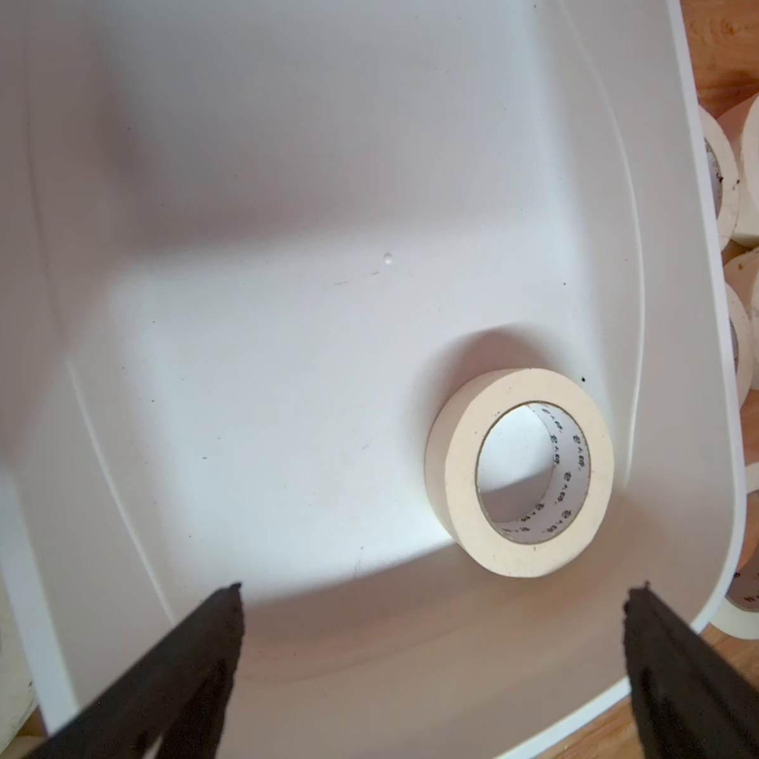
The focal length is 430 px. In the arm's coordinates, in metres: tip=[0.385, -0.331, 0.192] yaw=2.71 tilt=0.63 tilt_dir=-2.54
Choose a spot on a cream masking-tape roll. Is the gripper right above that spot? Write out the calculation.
Cream masking-tape roll: pixel (528, 544)
Spot straight below the gripper: (328, 478)
Error right in the picture ≈ 0.112 m
Error up in the picture ≈ -0.038 m
Picture right, in the arm's axes = (cos(yaw), sin(yaw)) = (cos(2.71), sin(2.71)) = (-0.908, 0.418)
Picture up, in the arm's axes = (-sin(yaw), cos(yaw)) = (-0.418, -0.908)
Move = error right * picture right + error up * picture up = 0.112 * (-0.908, 0.418) + (-0.038) * (-0.418, -0.908) = (-0.086, 0.081) m
Goal = tip + move = (0.385, -0.331) + (-0.086, 0.081) = (0.299, -0.250) m
Distance to move = sqrt((-0.086)^2 + 0.081^2) = 0.118 m
Lined up (within 0.02 m)? 0.118 >= 0.02, so no
